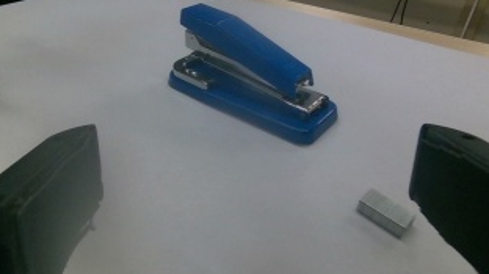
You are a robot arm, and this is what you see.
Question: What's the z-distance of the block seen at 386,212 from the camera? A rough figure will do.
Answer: 17 centimeters

